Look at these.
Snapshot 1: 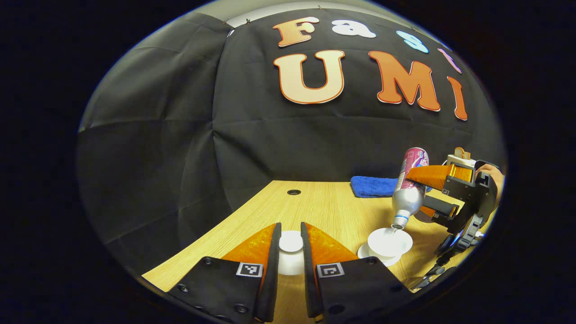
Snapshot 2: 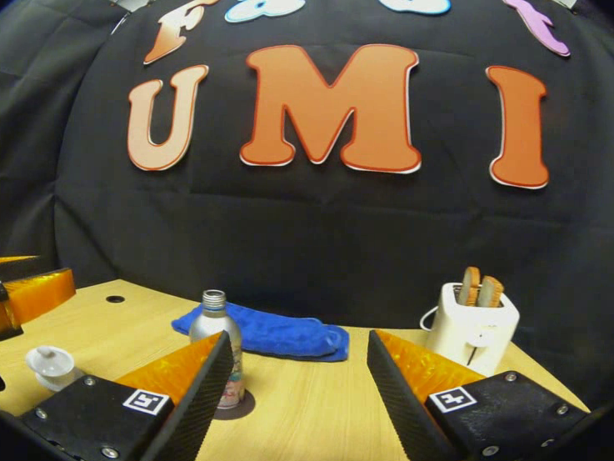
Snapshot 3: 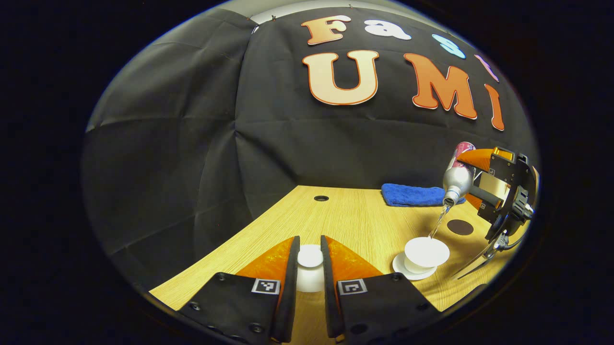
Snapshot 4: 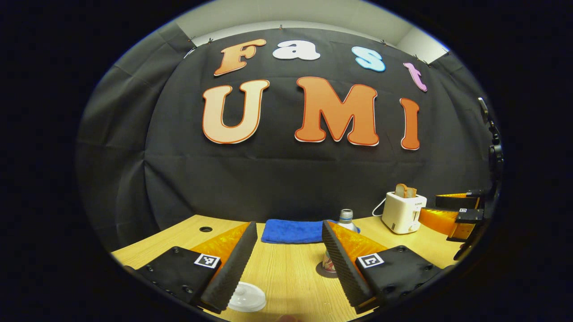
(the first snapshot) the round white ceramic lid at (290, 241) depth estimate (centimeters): 10.8
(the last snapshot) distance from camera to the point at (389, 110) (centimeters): 50.6
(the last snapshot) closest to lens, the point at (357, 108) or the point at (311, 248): point at (311, 248)
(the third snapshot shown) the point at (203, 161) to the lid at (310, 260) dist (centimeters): 53.0
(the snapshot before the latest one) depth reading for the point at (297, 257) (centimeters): 10.4
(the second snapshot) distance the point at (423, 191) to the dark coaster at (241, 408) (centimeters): 48.7
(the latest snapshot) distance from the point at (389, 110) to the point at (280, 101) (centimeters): 49.7
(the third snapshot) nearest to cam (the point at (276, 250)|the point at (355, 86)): point at (276, 250)
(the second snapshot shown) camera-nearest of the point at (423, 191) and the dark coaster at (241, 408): dark coaster at (241, 408)
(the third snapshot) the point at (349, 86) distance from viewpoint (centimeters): 52.3
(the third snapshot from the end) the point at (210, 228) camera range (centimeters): 53.4
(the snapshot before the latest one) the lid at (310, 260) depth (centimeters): 10.2
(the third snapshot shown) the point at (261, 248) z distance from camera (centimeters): 26.8
